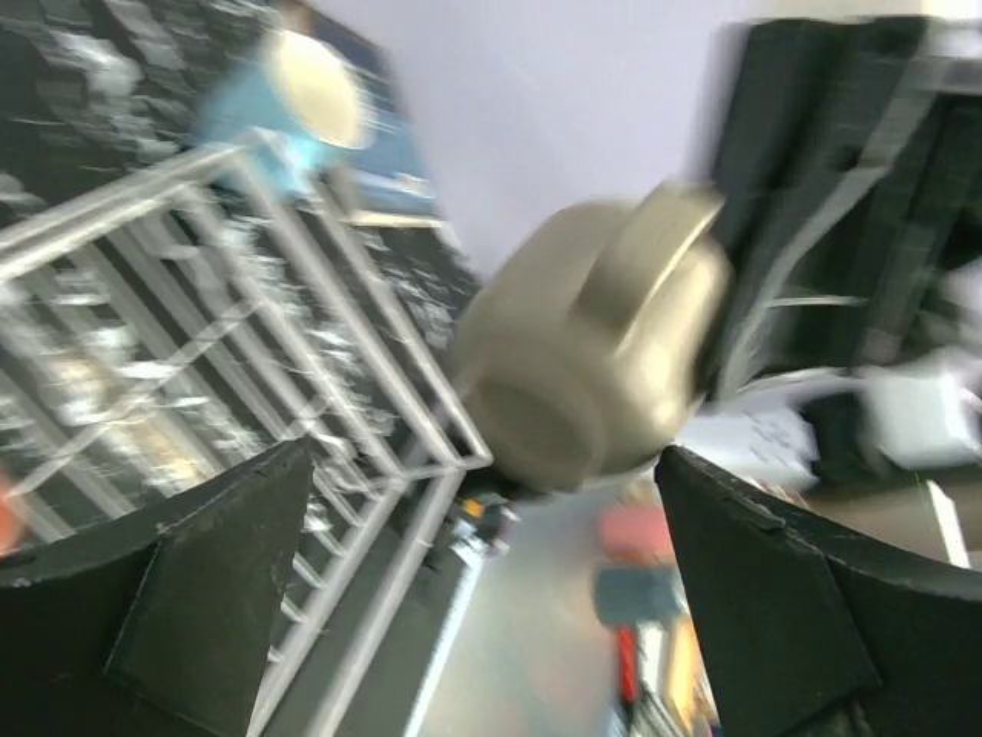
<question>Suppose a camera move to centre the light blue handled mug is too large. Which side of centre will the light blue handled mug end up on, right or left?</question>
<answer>right</answer>
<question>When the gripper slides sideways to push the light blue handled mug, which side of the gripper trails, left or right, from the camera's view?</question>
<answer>right</answer>
